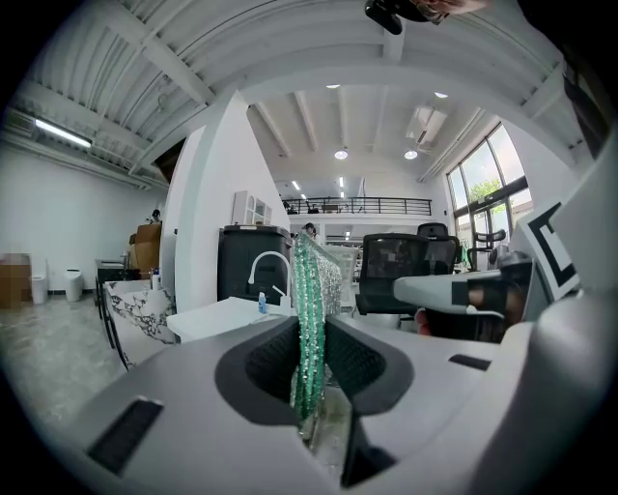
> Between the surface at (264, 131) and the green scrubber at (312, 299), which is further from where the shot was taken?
The surface at (264, 131).
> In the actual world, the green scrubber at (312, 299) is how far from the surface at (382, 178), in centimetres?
721.8 cm.
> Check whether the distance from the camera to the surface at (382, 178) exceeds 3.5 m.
Yep.
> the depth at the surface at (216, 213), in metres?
1.023 m.
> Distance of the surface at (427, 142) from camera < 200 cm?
Nope.
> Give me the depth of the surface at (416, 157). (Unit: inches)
189.5 in.
